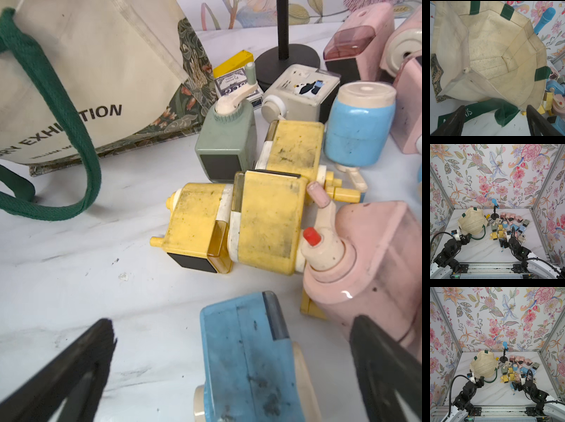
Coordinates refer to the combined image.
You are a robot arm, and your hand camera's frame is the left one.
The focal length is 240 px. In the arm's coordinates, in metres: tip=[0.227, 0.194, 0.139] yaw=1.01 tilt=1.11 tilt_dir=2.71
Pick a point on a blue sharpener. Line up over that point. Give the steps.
Blue sharpener: at (246, 358)
Going straight down, the gripper lands at: (256, 354)
Error right in the image ≈ -0.007 m
Error up in the image ≈ -0.002 m
Image right, in the arm's axes = (cos(yaw), sin(yaw)) = (cos(1.01), sin(1.01)) = (0.532, 0.847)
Image up, in the arm's axes = (-sin(yaw), cos(yaw)) = (-0.847, 0.532)
Move = error right · image right + error up · image up = -0.007 · (0.532, 0.847) + (-0.002) · (-0.847, 0.532) = (-0.002, -0.007) m
New position = tip + move = (0.227, 0.194) + (-0.002, -0.007) = (0.225, 0.187) m
Distance to move = √((-0.002)² + (-0.007)²) = 0.007 m
Lined up before moving (within 0.02 m)? 0.007 < 0.02, so yes
